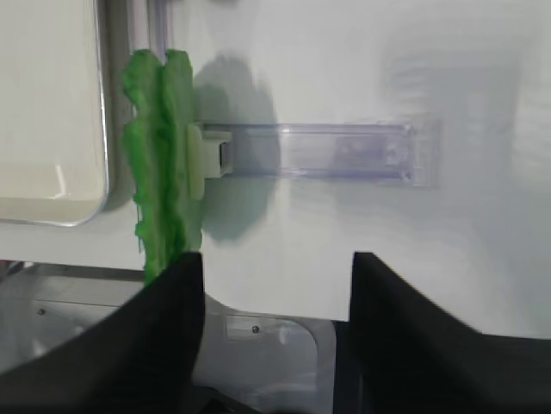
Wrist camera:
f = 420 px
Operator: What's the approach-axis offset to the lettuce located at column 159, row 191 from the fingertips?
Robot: 5.9 centimeters
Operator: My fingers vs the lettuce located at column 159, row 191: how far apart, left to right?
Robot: left 4.8 centimeters
